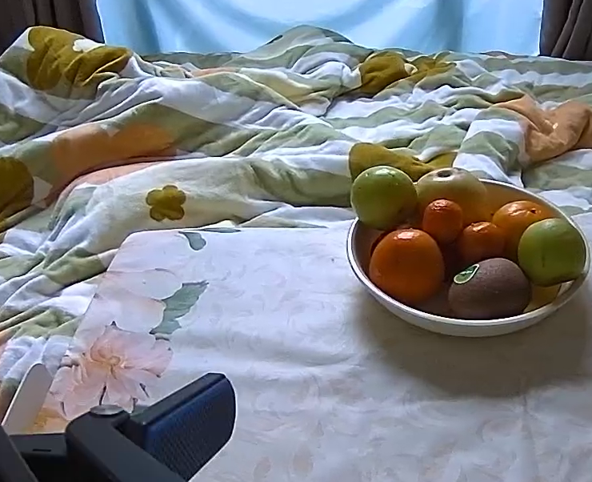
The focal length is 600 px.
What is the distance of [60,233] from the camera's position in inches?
35.65

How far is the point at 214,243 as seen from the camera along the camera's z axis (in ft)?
1.823

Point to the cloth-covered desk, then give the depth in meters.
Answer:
(426, 403), 0.381 meters

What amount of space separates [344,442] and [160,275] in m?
0.239

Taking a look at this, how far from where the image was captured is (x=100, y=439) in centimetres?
9.3

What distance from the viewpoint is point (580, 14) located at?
4.386 feet

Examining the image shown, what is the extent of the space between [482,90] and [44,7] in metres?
1.185

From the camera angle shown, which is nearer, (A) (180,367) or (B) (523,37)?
(A) (180,367)

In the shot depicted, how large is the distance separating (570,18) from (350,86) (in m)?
0.658

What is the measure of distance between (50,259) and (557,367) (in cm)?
75.9

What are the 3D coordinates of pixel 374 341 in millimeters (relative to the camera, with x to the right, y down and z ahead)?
(57, 74, 432)

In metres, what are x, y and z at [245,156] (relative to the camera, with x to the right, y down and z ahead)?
(-0.083, -0.133, 0.951)

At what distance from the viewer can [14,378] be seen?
27.09 inches

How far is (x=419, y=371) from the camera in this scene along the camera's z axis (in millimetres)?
404

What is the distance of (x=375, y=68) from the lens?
4.225ft

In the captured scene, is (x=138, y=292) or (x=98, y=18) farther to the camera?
(x=98, y=18)

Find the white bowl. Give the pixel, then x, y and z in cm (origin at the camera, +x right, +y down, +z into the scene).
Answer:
(492, 327), at (13.2, 5.9, 38.6)

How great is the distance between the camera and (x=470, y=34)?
1.586 m
